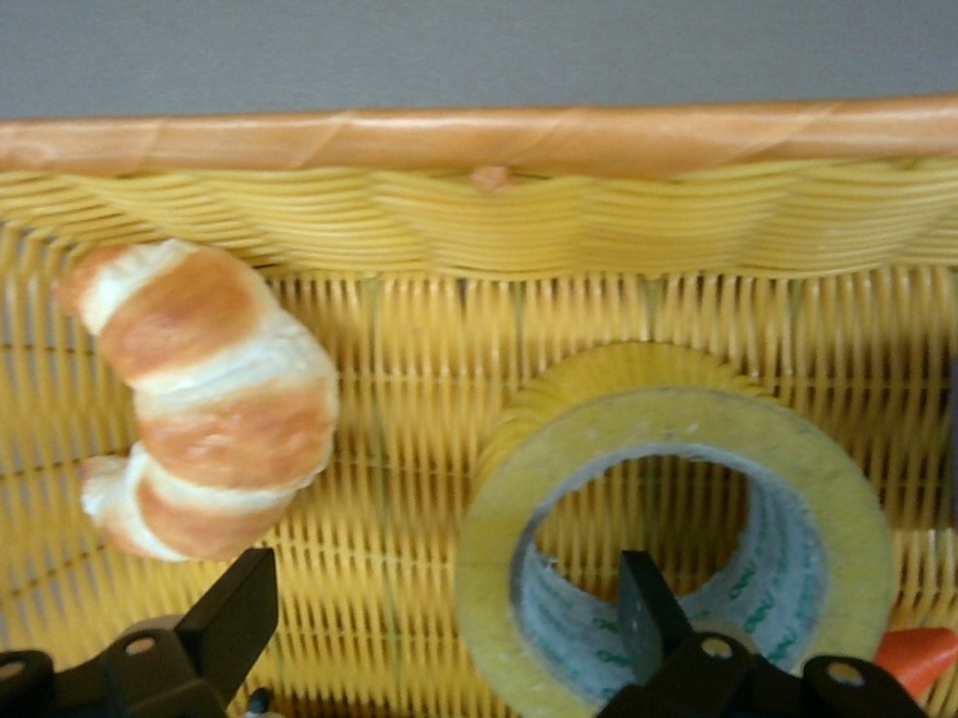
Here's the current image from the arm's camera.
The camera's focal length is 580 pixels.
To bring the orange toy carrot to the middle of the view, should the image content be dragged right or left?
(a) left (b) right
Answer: a
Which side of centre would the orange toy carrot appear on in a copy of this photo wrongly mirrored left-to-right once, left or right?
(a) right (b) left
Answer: b
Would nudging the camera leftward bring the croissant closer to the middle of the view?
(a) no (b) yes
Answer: b
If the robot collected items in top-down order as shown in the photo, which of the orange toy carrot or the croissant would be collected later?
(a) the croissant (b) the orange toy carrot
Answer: b
